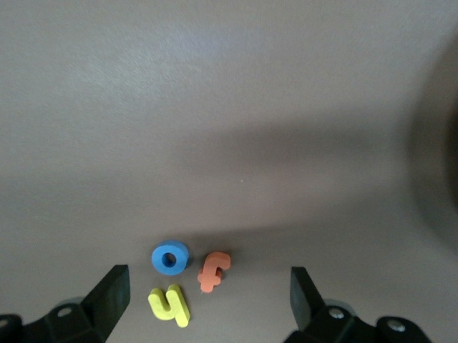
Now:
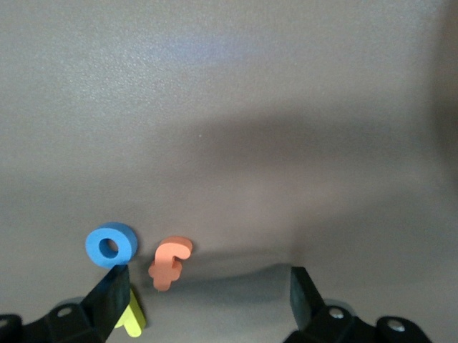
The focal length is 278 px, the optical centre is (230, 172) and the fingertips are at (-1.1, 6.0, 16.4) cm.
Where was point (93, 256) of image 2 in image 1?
[157, 267]
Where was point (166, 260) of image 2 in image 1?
[211, 270]
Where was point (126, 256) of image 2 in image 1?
[182, 266]
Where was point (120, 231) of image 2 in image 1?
[177, 247]
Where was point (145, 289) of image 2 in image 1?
[192, 290]
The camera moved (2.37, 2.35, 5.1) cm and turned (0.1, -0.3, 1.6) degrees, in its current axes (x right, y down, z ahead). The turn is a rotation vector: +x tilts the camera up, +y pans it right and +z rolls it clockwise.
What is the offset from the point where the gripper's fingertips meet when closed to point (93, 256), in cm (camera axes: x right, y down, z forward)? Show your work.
Match in image 1: (157, 267)
Lens distortion: small
Without the rotation = (157, 267) rotated by (-0.1, 0.3, -1.6) degrees = (161, 269)
Disparity in x = 161 - 93 = 68 px
Pixels from centre = 161 - 230 = -69 px
Depth = (focal length * move right - pixels from centre * move ahead) / disparity = (278 * 2.37 - (-69) * 5.1) / 68 = (658.86 - (-351.9)) / 68 = 1010.76 / 68 = 14.9 cm
Right of the camera = (x - centre x) * depth / focal length = (93 - 230) * 14.9 / 278 = -7.3 cm
Down from the camera = (y - centre y) * depth / focal length = (256 - 172) * 14.9 / 278 = 4.5 cm
From the fingertips = (right, down, depth) - fingertips = (-7.3, 4.5, 14.9) - (-1.1, 6.0, 16.4) = (-6.2, -1.5, -1.5) cm
Between the fingers? no
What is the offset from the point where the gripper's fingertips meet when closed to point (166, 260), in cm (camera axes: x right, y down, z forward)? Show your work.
Match in image 1: (211, 270)
Lens distortion: small
Without the rotation = (211, 270) rotated by (-0.1, 0.3, -1.6) degrees = (215, 271)
Disparity in x = 215 - 166 = 49 px
Pixels from centre = 215 - 230 = -15 px
Depth = (focal length * move right - pixels from centre * move ahead) / disparity = (278 * 2.37 - (-15) * 5.1) / 49 = (658.86 - (-76.5)) / 49 = 735.36 / 49 = 15.0 cm
Right of the camera = (x - centre x) * depth / focal length = (166 - 230) * 15.0 / 278 = -3.5 cm
Down from the camera = (y - centre y) * depth / focal length = (260 - 172) * 15.0 / 278 = 4.7 cm
From the fingertips = (right, down, depth) - fingertips = (-3.5, 4.7, 15.0) - (-1.1, 6.0, 16.4) = (-2.4, -1.3, -1.4) cm
Between the fingers? maybe
